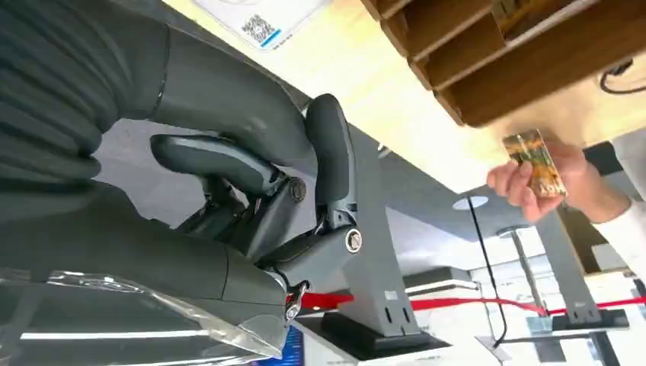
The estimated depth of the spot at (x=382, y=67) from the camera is 34.0 cm.
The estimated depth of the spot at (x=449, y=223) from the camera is 322.9 cm.
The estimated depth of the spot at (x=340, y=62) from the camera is 32.8 cm.
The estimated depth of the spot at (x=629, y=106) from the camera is 42.5 cm.
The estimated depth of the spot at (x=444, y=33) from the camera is 16.8 cm.
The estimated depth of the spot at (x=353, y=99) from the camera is 37.8 cm.
